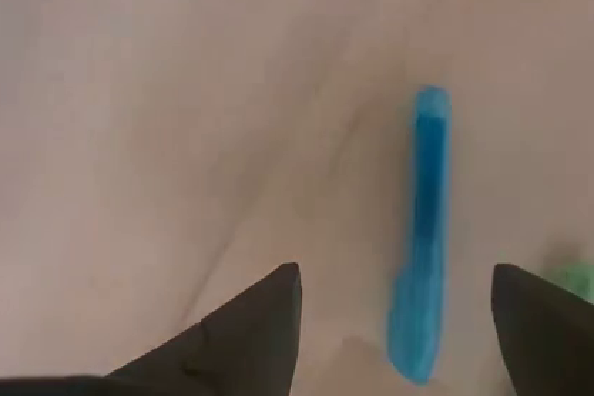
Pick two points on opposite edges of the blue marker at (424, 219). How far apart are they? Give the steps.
Physical span: about 9.3 cm
Edge pixels: (408, 380), (438, 89)
Apparent span = sqrt((438 - 408)^2 + (380 - 89)^2) = 293 px
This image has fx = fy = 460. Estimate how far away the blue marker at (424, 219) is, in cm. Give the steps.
Depth = focal length * physical span / apparent span = 460 * 9.3 / 293 = 14.6 cm
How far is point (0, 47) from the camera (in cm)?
12.4
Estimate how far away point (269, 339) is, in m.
0.076
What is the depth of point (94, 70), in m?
0.127
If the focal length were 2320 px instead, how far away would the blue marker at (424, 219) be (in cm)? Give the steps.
Depth = focal length * physical span / apparent span = 2320 * 9.3 / 293 = 73.6 cm
